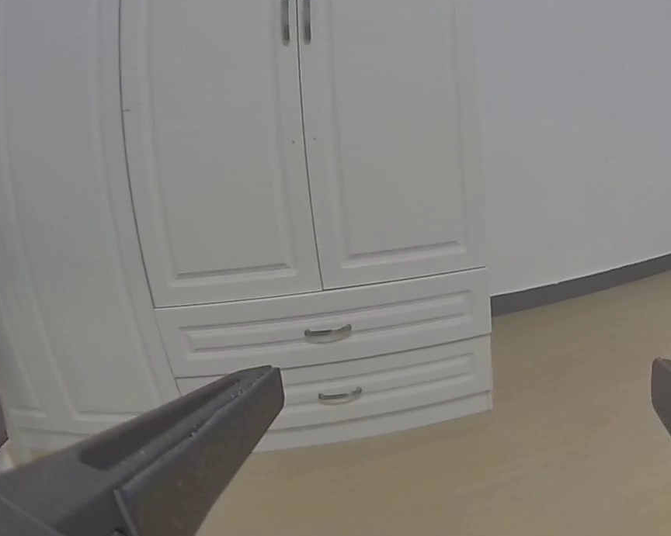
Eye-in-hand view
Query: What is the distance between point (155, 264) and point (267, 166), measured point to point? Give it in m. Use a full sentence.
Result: The distance separating point (155, 264) and point (267, 166) is roughly 0.346 m.
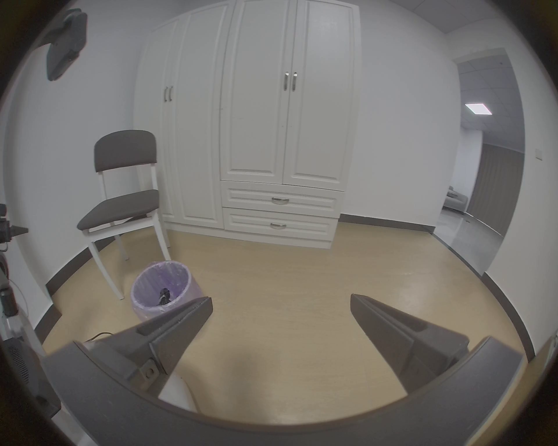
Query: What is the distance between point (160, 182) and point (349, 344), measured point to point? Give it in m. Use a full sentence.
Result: The distance separating point (160, 182) and point (349, 344) is roughly 1.519 m.
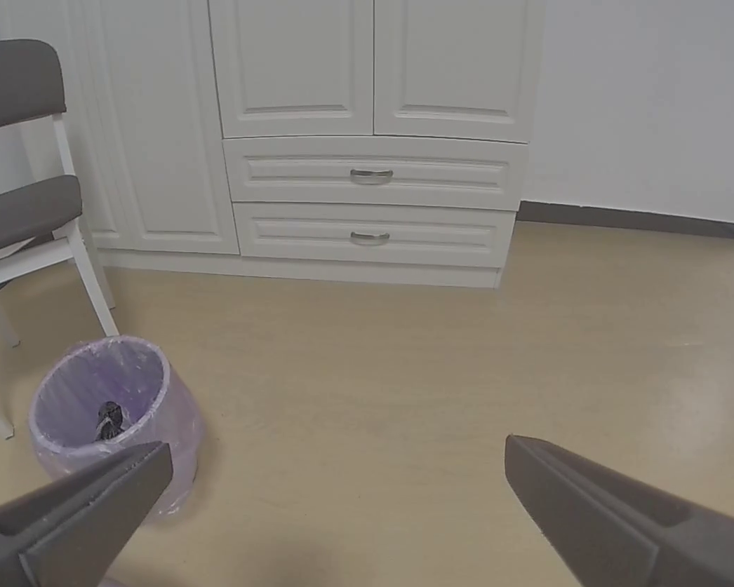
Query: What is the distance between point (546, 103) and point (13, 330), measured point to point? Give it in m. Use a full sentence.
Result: The distance separating point (546, 103) and point (13, 330) is roughly 1.993 m.
